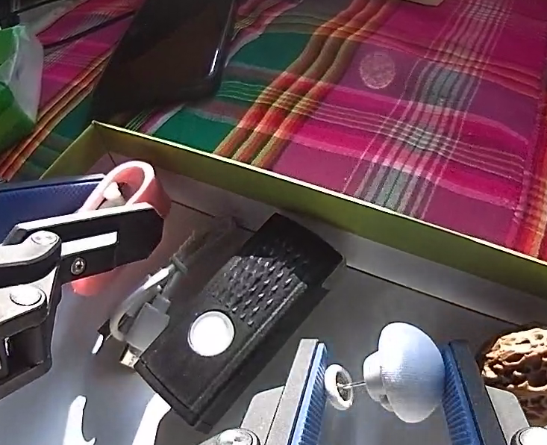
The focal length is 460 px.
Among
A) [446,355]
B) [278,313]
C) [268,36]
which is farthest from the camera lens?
[268,36]

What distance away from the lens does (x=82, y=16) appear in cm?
34.1

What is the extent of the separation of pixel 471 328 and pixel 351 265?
0.044 m

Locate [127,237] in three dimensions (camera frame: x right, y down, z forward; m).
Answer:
(-0.046, 0.004, 0.138)

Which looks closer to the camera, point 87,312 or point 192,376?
point 192,376

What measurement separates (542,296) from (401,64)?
14.4 cm

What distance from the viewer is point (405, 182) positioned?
0.170m

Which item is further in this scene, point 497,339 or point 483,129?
point 483,129

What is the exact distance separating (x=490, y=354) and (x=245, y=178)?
0.089 metres

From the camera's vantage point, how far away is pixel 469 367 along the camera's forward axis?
0.310 feet

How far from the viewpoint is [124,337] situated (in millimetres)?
142

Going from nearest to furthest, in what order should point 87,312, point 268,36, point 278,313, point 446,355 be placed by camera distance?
point 446,355
point 278,313
point 87,312
point 268,36

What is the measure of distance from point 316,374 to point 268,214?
0.064 metres

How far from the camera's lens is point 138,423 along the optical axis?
5.25 inches

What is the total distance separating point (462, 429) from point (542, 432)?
0.057 feet

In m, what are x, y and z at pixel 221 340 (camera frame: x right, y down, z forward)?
(-0.015, 0.032, 0.122)

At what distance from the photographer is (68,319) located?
16.2 cm

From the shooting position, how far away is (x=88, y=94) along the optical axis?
0.838 ft

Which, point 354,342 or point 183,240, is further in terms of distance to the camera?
point 183,240

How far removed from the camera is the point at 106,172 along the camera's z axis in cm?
18.8

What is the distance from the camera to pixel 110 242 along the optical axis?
12.9cm

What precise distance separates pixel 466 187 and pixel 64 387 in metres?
0.168

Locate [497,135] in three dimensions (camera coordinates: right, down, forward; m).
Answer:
(0.094, -0.038, 0.177)
